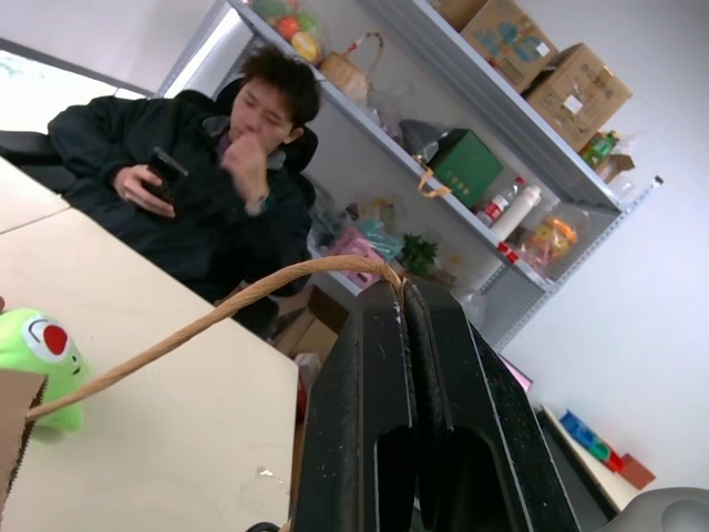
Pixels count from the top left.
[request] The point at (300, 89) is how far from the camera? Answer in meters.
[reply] About 1.097m from the camera.
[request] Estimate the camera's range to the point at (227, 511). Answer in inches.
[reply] The point at (227, 511) sits about 15.5in away.
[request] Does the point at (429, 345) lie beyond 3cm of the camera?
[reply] Yes
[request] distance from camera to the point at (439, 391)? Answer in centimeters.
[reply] It's 6.2cm away.
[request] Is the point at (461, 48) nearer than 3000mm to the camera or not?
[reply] Yes
